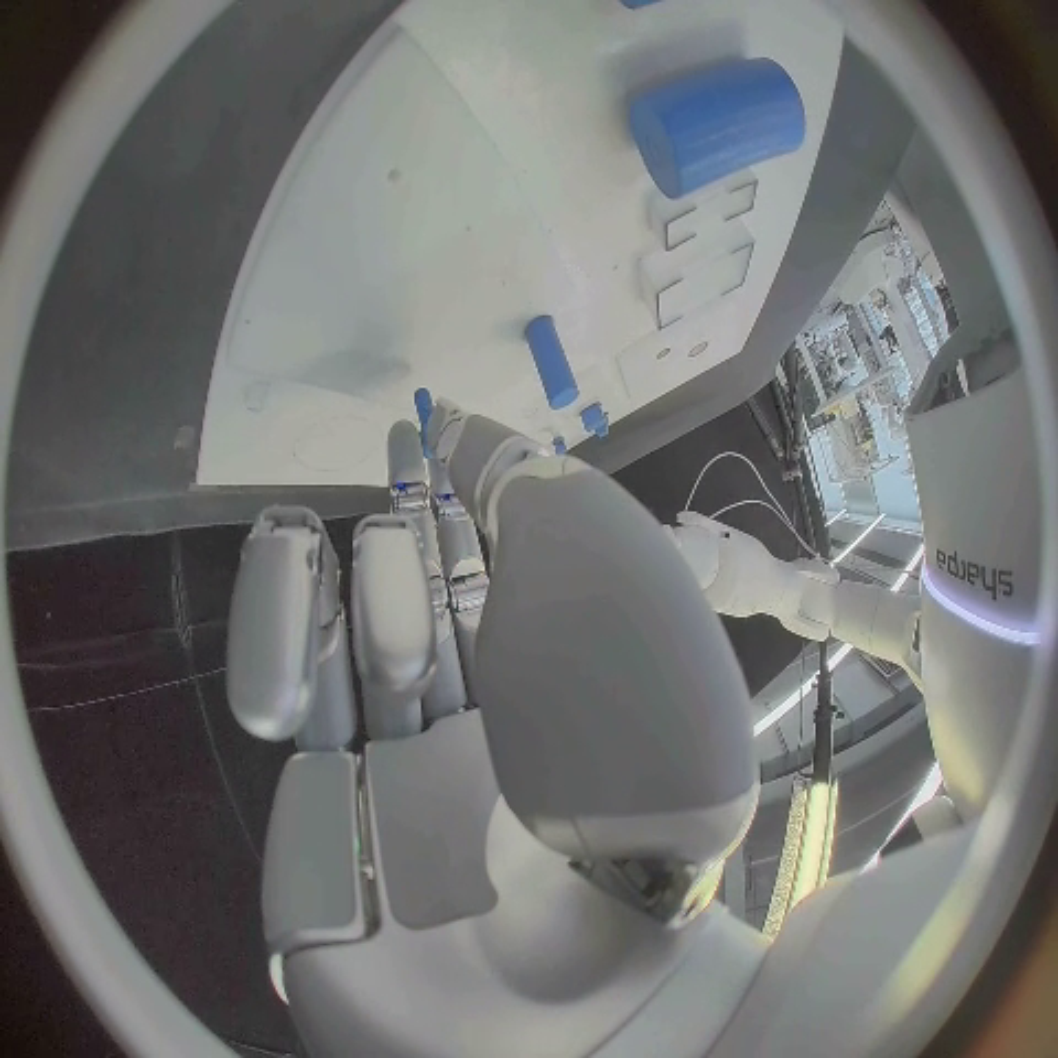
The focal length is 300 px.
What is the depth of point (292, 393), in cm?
12.7
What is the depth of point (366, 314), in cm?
10.2
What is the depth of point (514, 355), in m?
0.175
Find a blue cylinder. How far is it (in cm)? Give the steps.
Location: (556, 375)
Opposite edges: (535, 318), (566, 405)
Size in the image = sqrt((566 - 535)^2 + (405 - 318)^2) = 92 px
Actual size ≈ 4.3 cm
Distance = focal length * actual size / size in the image = 300 * 4.3 / 92 = 14.0 cm
